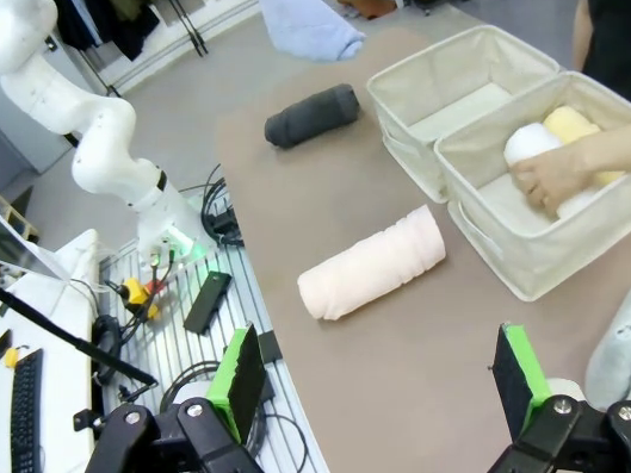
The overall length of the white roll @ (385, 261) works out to 8.3in.
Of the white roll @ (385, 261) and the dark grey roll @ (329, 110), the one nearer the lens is the white roll.
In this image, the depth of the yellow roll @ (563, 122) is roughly 24.9in.
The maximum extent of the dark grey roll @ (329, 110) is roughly 8.1in.
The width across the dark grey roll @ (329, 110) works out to 3.2in.
